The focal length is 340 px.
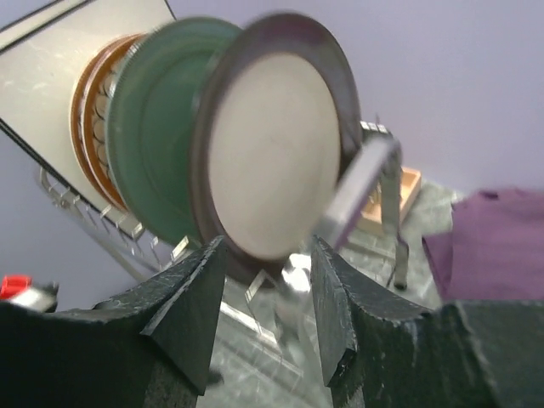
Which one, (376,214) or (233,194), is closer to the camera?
(233,194)

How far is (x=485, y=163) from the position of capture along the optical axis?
65.2cm

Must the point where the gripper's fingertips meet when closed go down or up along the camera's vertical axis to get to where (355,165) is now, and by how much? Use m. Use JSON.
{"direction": "up", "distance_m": 0.049}

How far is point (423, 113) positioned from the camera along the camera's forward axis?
0.674m

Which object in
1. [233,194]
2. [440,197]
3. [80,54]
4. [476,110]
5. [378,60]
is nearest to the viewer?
[233,194]

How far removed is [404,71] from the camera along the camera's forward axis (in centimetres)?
64.4

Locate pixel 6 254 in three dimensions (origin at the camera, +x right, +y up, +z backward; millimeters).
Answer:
(-465, -89, -565)

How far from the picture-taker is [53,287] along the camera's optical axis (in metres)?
0.266

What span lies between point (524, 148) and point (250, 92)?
0.565 meters

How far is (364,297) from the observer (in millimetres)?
79

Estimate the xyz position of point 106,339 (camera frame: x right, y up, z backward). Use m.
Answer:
(-0.026, -0.021, -0.050)

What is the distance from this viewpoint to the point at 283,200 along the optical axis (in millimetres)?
288

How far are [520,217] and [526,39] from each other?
0.306 m

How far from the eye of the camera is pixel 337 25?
26.67 inches

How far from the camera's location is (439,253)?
62.4 cm

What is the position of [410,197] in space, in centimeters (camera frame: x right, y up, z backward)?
(28.2, 1.0, -70.9)

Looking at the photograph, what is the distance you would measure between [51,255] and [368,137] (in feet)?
2.011

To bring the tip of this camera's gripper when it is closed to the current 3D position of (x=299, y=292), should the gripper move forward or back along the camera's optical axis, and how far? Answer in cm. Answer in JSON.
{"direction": "forward", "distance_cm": 8.0}

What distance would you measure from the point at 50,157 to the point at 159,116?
0.401 feet

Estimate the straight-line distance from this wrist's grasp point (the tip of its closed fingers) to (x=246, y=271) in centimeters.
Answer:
11.7

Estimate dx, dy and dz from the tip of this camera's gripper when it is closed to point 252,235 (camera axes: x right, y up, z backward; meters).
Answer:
(-0.015, -0.007, -0.116)

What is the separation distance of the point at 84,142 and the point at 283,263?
0.204 meters

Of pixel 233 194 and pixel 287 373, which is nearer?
pixel 233 194

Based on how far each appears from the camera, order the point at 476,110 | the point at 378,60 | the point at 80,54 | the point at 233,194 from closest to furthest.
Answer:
the point at 233,194
the point at 80,54
the point at 476,110
the point at 378,60

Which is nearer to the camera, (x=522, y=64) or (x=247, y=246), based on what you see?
(x=247, y=246)

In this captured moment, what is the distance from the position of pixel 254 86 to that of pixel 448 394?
0.774 feet

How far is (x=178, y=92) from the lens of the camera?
29.5 cm
